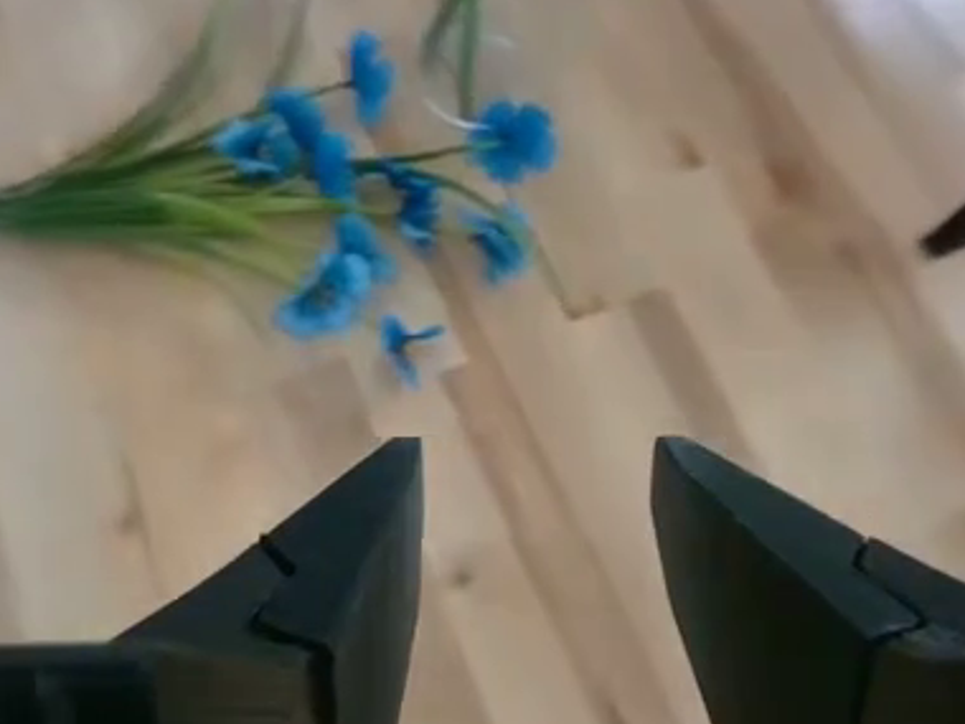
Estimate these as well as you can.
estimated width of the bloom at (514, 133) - 1.4 inches
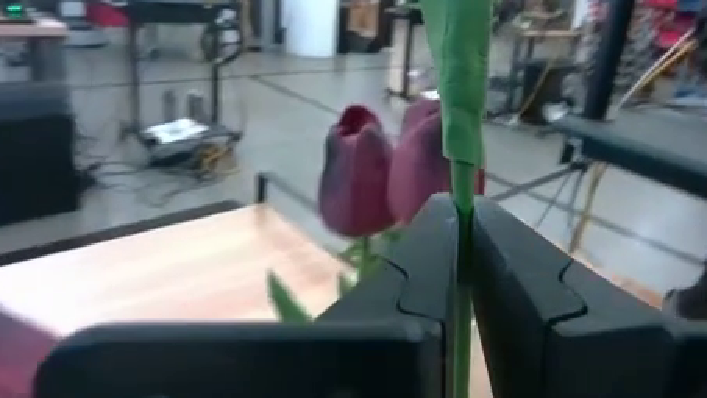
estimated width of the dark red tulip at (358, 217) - 1.0 inches
